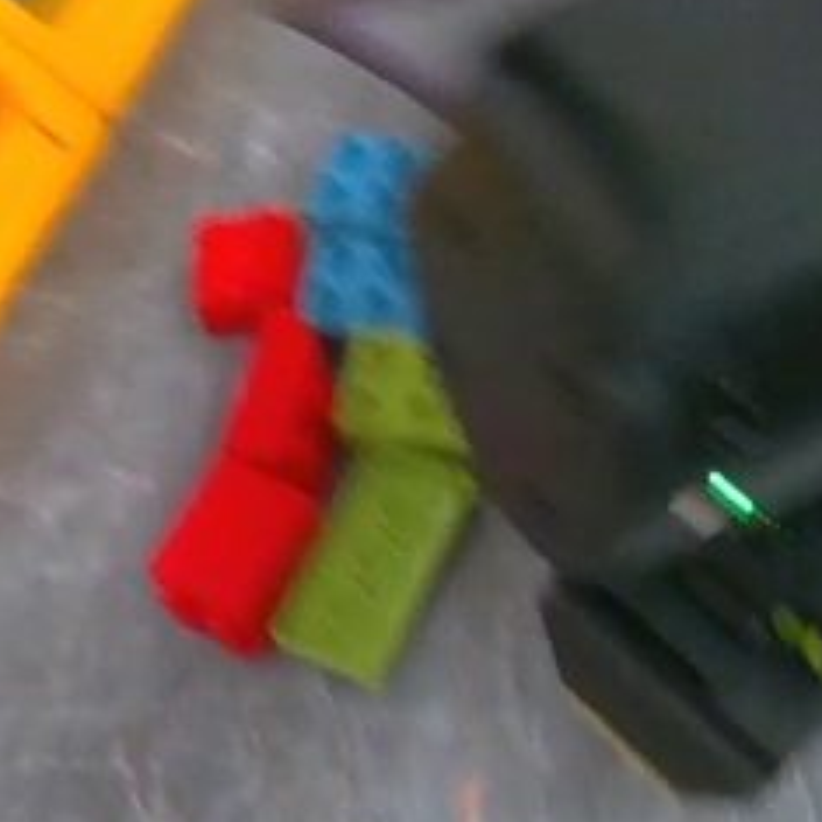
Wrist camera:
the lime green brick at pixel <376, 564> depth value: 14.7 inches
the red lego brick at pixel <229, 564> depth value: 14.3 inches
the lime green brick at pixel <376, 564> major axis length: 2.6 inches
the lime green brick at pixel <376, 564>_width: 1.3 inches
the red lego brick at pixel <229, 564> measured width: 1.4 inches
